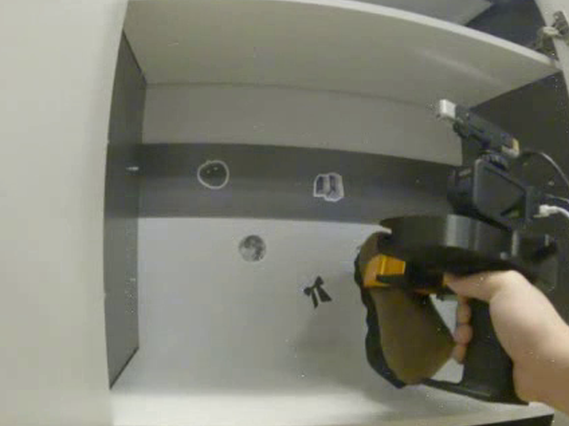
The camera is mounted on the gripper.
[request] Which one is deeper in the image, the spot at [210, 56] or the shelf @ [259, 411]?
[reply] spot at [210, 56]
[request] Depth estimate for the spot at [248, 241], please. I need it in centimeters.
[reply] 54.7
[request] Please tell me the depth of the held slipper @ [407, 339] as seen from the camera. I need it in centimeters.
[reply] 33.6
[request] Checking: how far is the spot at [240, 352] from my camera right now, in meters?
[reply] 0.522
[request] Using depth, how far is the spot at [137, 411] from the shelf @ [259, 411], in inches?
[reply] 4.2
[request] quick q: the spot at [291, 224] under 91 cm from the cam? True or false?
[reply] true
